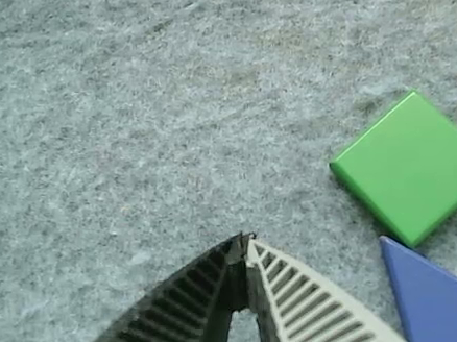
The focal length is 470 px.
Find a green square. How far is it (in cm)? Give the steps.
Location: (415, 167)
Endpoints: (371, 125), (455, 211)
Size in the image = √((455 - 371)² + (211 - 125)²) = 120 px
Real size ≈ 3.4 cm
Distance from the camera = focal length × real size / size in the image = 470 × 3.4 / 120 = 13.3 cm
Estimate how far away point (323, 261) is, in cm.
14.5
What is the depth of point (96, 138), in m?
0.17
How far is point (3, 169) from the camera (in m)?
0.17
